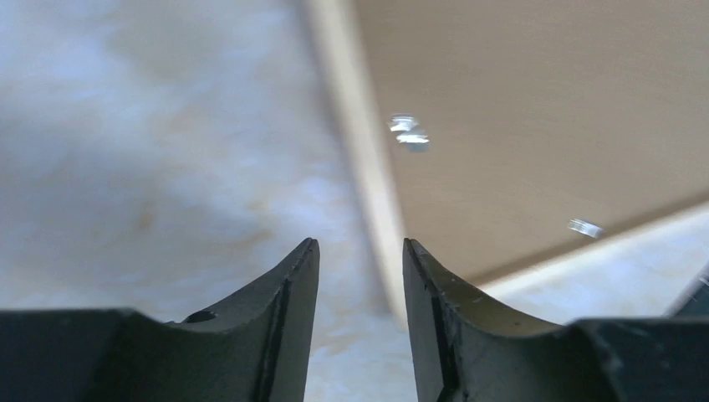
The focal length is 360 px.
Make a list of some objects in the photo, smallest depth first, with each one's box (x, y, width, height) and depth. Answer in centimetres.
1. small silver metal piece: [389, 114, 40, 38], 20.0 cm
2. brown wooden tray: [311, 0, 398, 285], 20.8 cm
3. small silver metal piece: [568, 219, 36, 20], 25.3 cm

